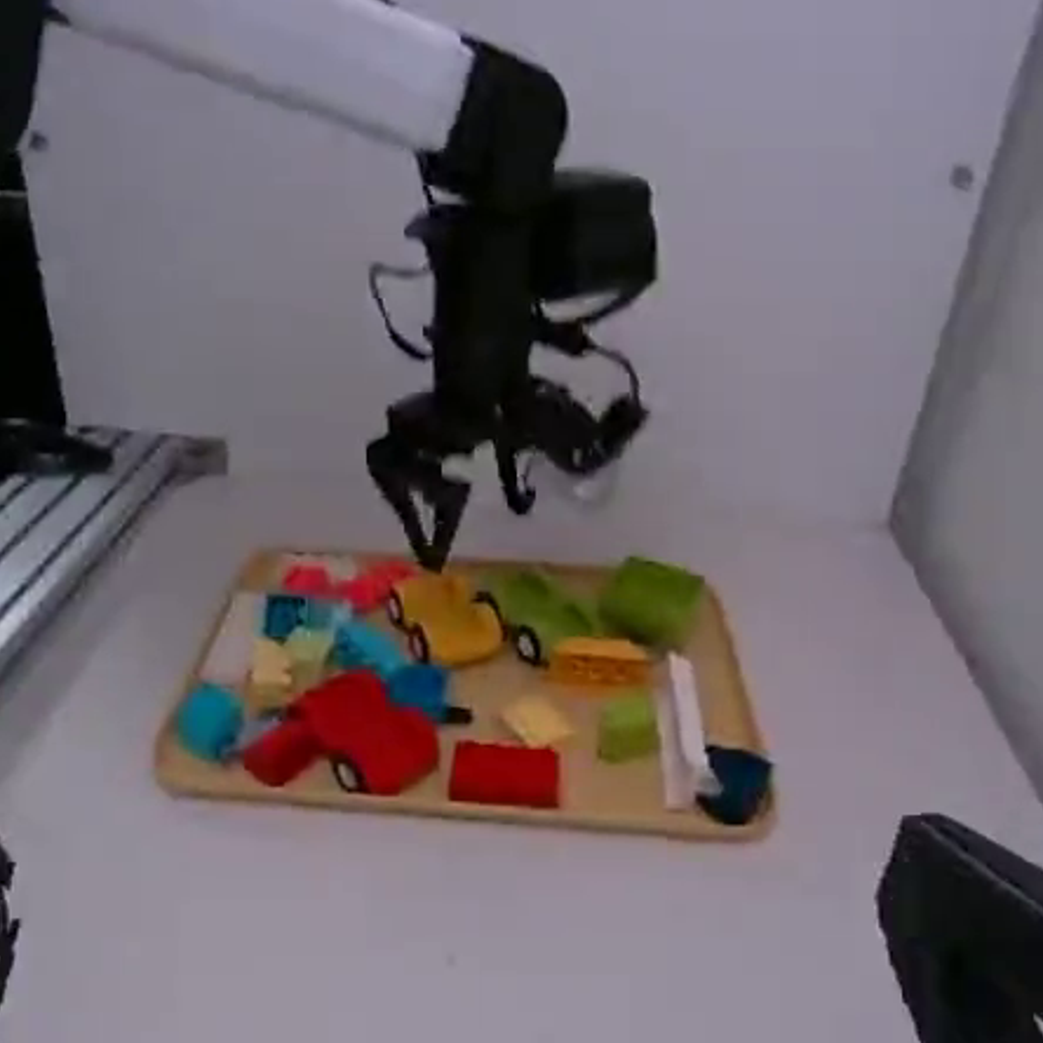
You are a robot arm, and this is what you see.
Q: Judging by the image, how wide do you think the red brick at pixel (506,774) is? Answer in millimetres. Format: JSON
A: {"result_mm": 36}
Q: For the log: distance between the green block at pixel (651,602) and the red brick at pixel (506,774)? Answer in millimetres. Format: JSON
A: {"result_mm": 188}
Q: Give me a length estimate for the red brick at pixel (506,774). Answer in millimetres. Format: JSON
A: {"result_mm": 63}
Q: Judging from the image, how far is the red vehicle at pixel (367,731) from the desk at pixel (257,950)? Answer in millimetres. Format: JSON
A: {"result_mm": 140}
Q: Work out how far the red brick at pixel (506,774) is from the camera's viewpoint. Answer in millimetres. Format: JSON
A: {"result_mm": 542}
